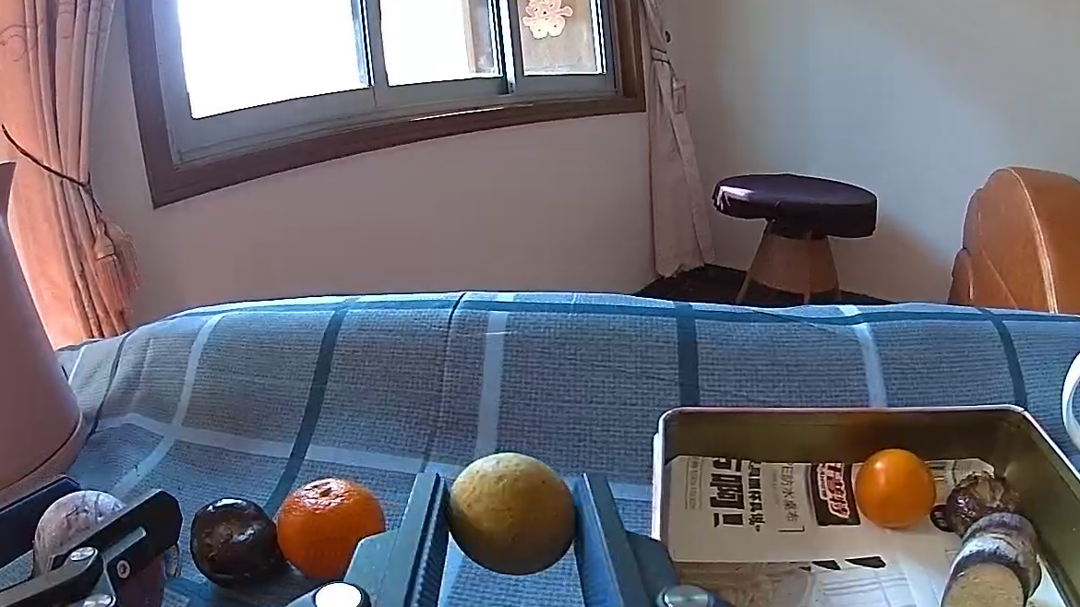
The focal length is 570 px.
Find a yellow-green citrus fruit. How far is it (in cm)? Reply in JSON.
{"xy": [511, 511], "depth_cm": 10.7}
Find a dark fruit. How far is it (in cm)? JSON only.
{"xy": [234, 541], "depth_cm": 21.5}
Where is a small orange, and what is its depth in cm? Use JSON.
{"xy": [893, 488], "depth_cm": 19.8}
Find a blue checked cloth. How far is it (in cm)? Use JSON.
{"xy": [544, 363], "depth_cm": 30.4}
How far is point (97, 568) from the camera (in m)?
0.105
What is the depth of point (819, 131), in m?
1.955
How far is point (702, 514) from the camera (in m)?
0.234
